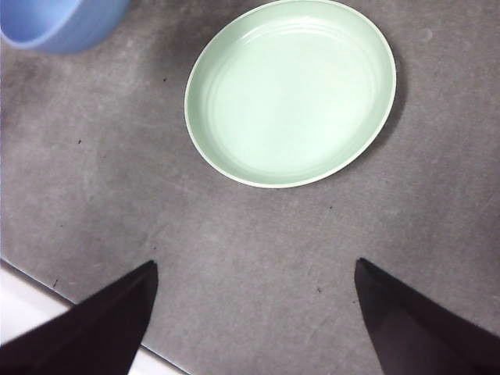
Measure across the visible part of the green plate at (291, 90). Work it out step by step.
True size: about 20.5 cm
Edge pixels: (185, 93), (394, 93)
Size in the image = 394 - 185 = 209 px
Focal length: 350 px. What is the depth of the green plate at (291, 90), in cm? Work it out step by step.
Depth = focal length * true size / size in the image = 350 * 20.5 / 209 = 34.3 cm
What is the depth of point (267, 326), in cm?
29.8
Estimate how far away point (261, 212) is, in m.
0.331
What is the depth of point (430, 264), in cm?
28.1
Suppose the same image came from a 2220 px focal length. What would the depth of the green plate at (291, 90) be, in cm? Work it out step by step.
Depth = focal length * true size / size in the image = 2220 * 20.5 / 209 = 217.8 cm
